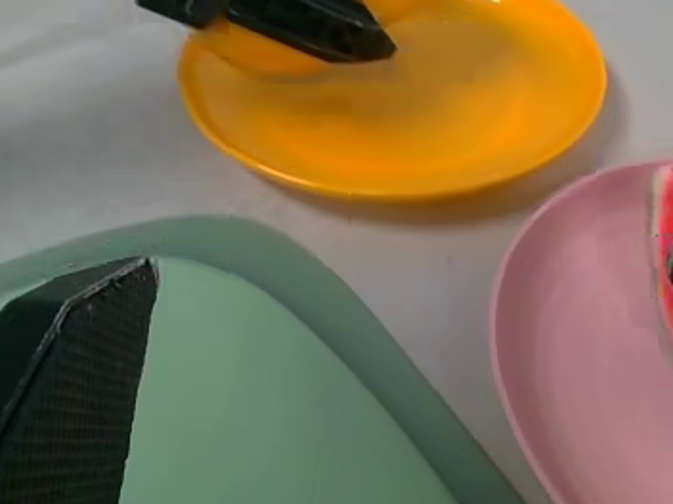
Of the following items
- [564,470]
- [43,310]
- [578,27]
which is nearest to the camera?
[43,310]

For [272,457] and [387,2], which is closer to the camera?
[272,457]

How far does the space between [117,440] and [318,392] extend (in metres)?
0.157

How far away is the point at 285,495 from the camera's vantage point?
21.8 cm

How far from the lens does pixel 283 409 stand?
9.34 inches

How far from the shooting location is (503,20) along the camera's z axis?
0.388m

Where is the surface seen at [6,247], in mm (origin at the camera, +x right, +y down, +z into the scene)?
(-133, -2, 304)

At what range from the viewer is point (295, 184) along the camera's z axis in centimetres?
29.8

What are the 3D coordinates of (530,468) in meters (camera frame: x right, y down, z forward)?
(0.056, 0.062, 0.217)

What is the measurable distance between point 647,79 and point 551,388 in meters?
0.196

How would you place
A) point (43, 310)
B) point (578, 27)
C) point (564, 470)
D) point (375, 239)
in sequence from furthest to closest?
point (578, 27)
point (375, 239)
point (564, 470)
point (43, 310)

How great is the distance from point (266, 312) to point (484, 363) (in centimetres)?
7.6

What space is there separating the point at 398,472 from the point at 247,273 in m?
0.097

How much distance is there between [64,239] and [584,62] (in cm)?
24.6

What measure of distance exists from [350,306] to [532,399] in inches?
2.80

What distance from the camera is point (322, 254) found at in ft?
0.948

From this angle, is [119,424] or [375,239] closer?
[119,424]

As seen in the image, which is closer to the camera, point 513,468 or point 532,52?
point 513,468

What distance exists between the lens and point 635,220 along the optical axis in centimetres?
28.2

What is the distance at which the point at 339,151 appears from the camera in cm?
32.8

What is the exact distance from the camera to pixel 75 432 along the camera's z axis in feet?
0.242

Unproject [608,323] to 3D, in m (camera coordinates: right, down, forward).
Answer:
(0.092, 0.024, 0.254)

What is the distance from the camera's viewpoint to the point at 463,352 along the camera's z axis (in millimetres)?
254
